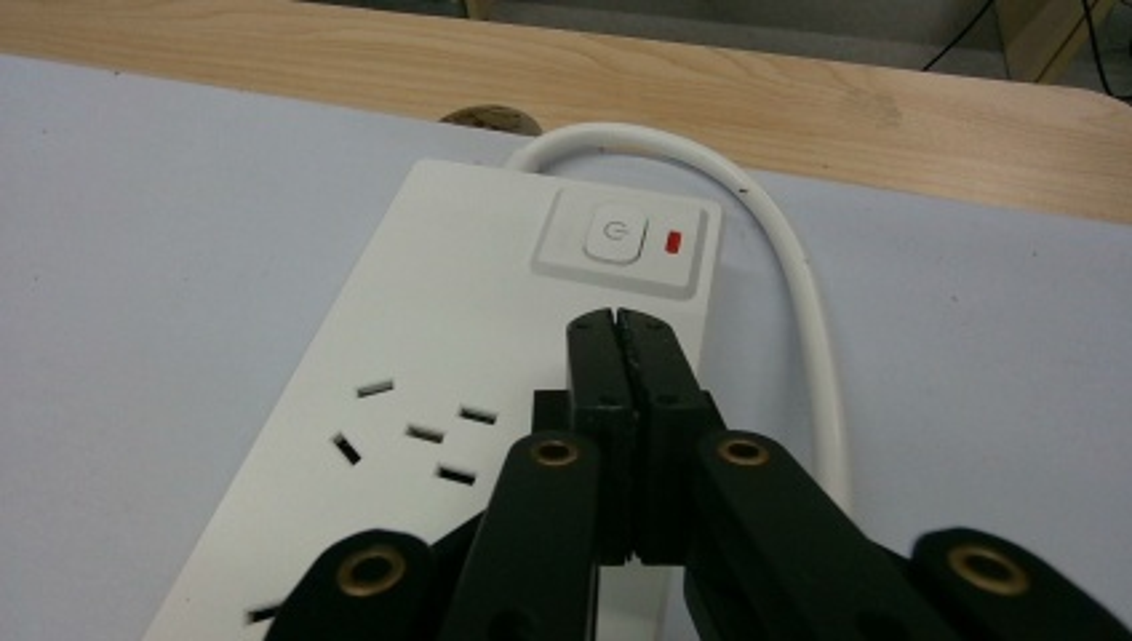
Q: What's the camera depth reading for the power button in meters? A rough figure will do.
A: 0.14 m
